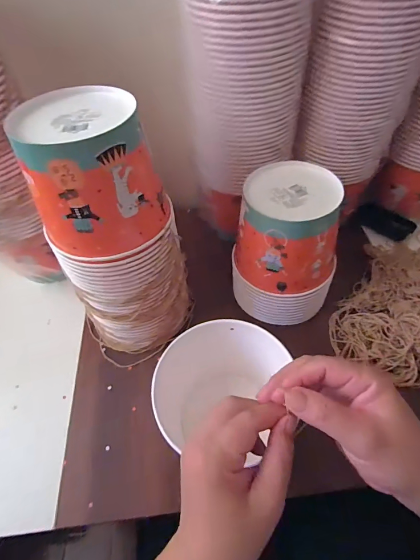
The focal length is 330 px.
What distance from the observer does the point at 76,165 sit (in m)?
0.310

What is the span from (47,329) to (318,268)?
1.505 ft

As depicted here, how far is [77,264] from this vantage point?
1.330 ft

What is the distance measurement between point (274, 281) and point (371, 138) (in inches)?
10.45

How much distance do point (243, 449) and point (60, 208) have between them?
0.285m

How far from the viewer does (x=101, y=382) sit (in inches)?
20.17

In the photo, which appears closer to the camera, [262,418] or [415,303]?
[262,418]

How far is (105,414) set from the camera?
18.88 inches

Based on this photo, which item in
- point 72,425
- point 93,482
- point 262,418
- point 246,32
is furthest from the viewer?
point 72,425

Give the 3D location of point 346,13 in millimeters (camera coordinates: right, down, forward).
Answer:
(166, -324, 400)

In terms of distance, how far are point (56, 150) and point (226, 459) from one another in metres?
0.291

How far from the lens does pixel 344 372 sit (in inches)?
9.15

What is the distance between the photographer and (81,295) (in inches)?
18.32

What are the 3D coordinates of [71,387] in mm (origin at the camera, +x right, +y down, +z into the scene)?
(-216, 168, 513)

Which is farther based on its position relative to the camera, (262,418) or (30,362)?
(30,362)

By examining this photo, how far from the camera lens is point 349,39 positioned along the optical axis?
0.418 meters

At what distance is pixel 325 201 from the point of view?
42.1cm

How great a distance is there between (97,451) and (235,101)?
51.7cm

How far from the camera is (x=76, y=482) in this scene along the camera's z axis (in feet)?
1.401

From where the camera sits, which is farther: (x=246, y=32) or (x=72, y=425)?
(x=72, y=425)

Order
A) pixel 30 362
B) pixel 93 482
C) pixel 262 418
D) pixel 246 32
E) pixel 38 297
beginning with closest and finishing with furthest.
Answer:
pixel 262 418 < pixel 246 32 < pixel 93 482 < pixel 30 362 < pixel 38 297

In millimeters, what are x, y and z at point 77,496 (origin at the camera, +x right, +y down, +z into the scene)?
(-167, 275, 418)

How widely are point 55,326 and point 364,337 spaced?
513 millimetres
